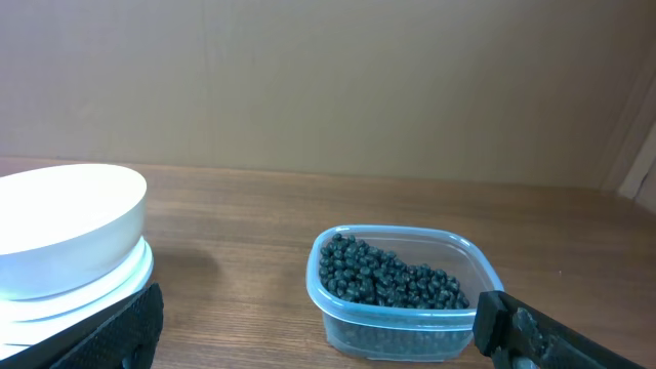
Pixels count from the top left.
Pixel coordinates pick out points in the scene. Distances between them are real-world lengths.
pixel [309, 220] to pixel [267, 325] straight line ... 0.191 meters
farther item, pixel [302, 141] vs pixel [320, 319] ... pixel [302, 141]
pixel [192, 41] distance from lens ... 0.546 meters
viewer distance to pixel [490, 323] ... 0.092 meters
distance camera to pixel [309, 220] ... 0.485 meters
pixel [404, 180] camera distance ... 0.622 meters
